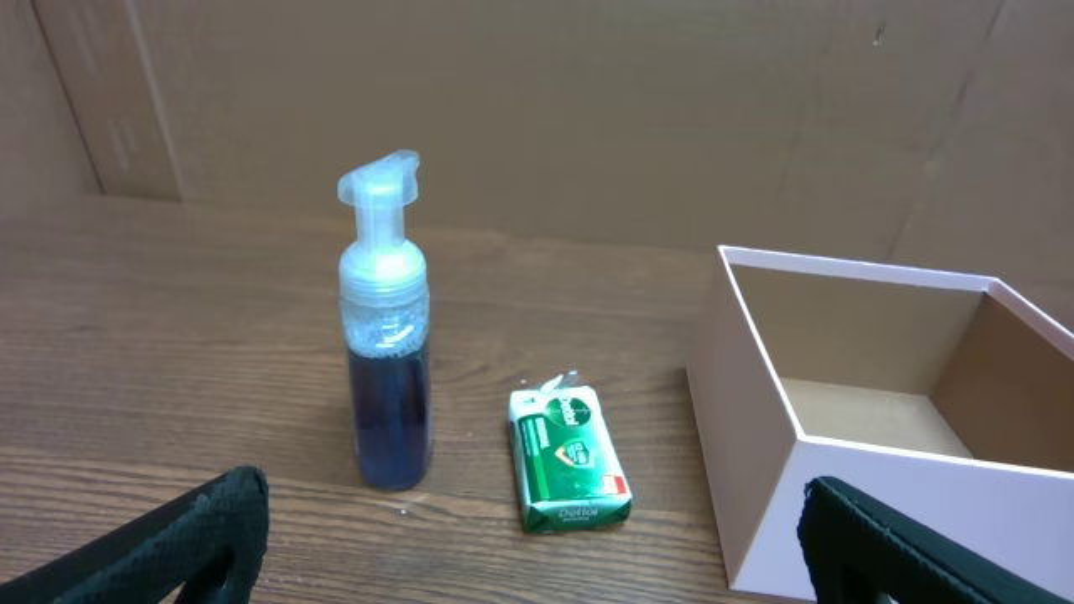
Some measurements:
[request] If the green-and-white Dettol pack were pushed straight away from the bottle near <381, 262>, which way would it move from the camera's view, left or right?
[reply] Right
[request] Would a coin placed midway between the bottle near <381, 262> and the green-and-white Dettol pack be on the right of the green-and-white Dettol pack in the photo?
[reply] No
